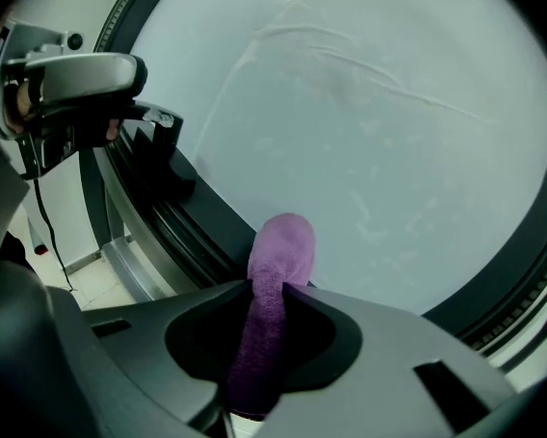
Figure out whether the surface at (349, 291) or the surface at (373, 119) is nearer the camera.

surface at (373, 119)

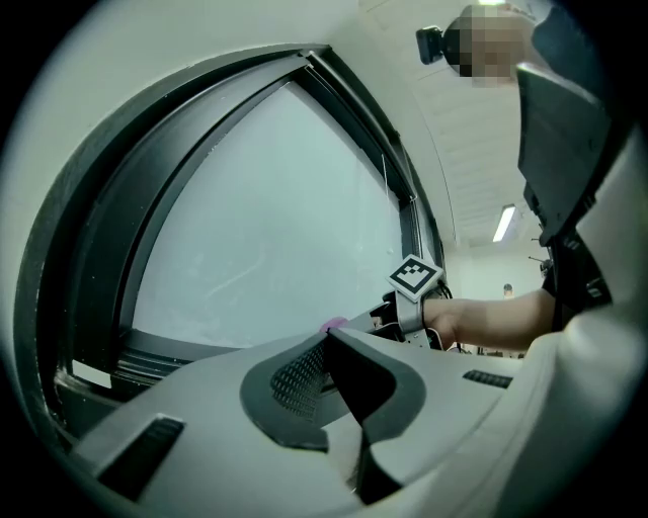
Figure out whether the surface at (397, 221) or the surface at (280, 157) is nearer the camera.

surface at (280, 157)

